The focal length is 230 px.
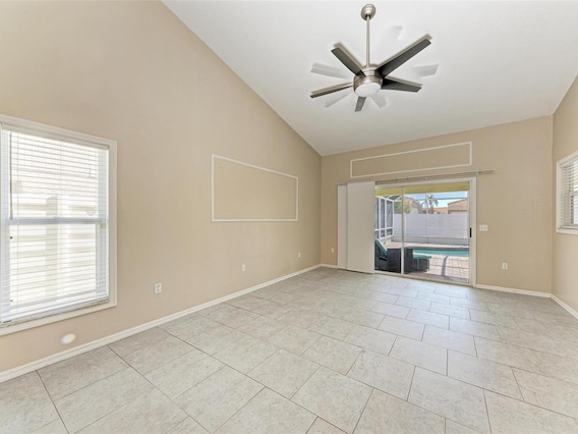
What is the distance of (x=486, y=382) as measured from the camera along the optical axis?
1805 mm

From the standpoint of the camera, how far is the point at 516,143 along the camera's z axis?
152 inches

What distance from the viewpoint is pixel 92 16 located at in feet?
8.31

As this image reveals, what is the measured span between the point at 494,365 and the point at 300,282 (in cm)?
325

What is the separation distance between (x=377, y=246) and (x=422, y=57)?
3.85 m

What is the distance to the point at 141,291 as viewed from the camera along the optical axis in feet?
9.62

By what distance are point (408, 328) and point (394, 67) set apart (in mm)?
2840

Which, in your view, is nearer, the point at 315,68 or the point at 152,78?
the point at 315,68

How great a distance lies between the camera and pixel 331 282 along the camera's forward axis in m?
4.80

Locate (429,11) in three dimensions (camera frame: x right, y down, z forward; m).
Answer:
(1.53, -2.21, 2.41)

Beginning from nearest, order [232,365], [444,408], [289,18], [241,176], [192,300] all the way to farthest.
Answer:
[444,408] < [232,365] < [289,18] < [192,300] < [241,176]

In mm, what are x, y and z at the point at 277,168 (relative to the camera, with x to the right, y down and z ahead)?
(-222, -1019, 4934)

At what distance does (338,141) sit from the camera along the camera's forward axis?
17.9ft

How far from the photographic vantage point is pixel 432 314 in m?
3.13

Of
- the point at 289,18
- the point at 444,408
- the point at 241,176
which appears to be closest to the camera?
the point at 444,408

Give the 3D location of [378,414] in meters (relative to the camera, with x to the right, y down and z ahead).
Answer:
(0.62, 1.36, 1.57)

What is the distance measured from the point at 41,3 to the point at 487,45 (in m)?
4.67

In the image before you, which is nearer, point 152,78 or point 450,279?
point 152,78

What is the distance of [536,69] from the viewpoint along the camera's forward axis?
2892mm

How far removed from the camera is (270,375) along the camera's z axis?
2.02 m

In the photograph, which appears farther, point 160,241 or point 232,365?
point 160,241

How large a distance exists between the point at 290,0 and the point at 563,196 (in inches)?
188

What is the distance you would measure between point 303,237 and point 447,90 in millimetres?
3953
